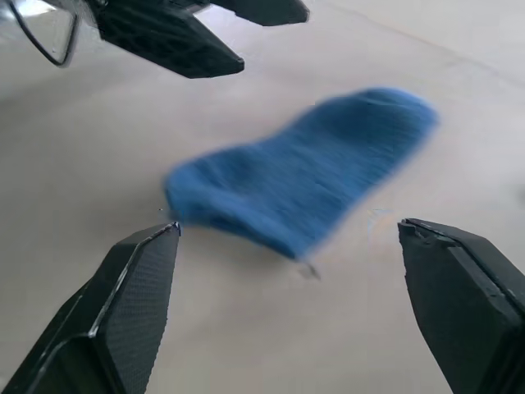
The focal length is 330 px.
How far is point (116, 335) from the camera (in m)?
0.060
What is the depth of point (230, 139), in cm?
23.0
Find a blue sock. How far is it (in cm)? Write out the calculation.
Location: (280, 190)
Opposite edges: (207, 226), (432, 126)
Size in pixels = √((432 − 207)² + (226 − 126)²) = 246 px
Real size ≈ 15.4 cm
Distance = focal length × real size / size in pixels = 330 × 15.4 / 246 = 20.7 cm
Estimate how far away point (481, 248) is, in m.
0.071
